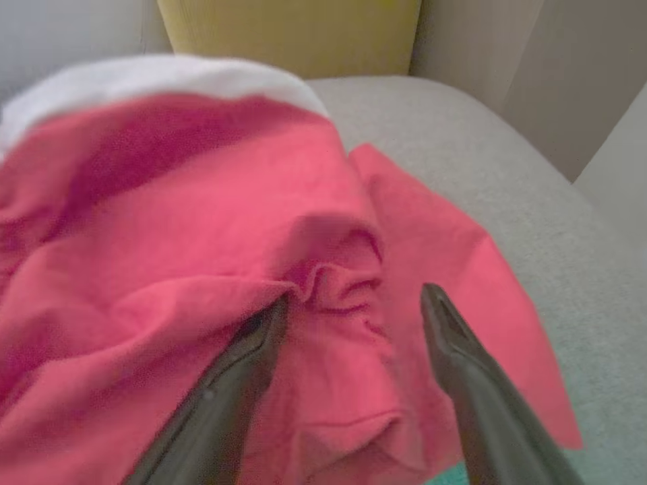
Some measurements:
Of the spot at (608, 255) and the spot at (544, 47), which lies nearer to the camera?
The spot at (608, 255)
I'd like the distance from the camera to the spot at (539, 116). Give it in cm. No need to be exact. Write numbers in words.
Thirty-eight centimetres
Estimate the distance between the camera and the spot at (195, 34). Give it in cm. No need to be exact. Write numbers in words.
Thirty-nine centimetres
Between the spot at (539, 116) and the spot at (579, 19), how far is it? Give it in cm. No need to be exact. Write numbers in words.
Ten centimetres
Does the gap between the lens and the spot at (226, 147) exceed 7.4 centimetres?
Yes
